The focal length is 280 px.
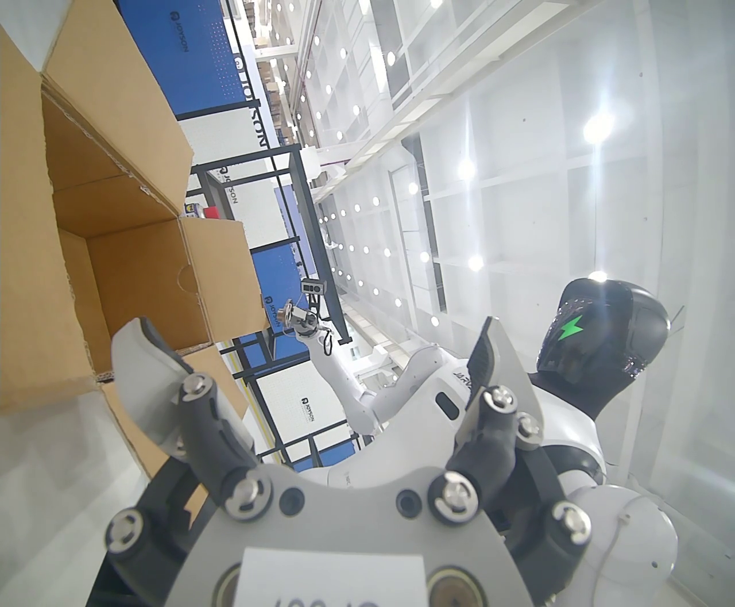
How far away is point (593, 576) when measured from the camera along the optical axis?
249mm

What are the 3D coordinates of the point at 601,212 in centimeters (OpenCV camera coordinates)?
(242.7, -93.0, 252.5)

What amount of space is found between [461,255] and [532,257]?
1.265 m

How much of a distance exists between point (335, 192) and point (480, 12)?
509.0 centimetres

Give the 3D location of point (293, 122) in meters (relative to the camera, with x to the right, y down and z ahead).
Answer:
(-1.418, -4.593, 6.643)

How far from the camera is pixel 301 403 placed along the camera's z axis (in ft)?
11.710

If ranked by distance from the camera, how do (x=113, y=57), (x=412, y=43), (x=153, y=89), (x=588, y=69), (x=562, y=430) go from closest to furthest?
(x=113, y=57) → (x=153, y=89) → (x=562, y=430) → (x=588, y=69) → (x=412, y=43)

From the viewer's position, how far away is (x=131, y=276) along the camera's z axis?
442 millimetres

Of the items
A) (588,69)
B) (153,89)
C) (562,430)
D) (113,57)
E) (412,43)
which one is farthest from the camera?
(412,43)

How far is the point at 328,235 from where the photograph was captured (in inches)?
301.34

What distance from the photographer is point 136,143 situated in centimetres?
30.6

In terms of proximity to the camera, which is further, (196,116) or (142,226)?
(196,116)

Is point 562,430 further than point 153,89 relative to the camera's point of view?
Yes

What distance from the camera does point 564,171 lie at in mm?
2711

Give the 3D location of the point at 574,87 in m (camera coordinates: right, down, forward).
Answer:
(2.098, -2.082, 2.364)

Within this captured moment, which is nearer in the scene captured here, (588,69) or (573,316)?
(573,316)

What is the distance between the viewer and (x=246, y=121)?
255.3 centimetres

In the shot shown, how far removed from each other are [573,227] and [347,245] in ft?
17.960

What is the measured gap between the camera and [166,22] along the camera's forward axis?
2.186 meters

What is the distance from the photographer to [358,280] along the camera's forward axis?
7691 mm

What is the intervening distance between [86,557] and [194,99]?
3300mm

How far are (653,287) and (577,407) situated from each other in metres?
2.968

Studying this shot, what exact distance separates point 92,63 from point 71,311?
0.232 meters
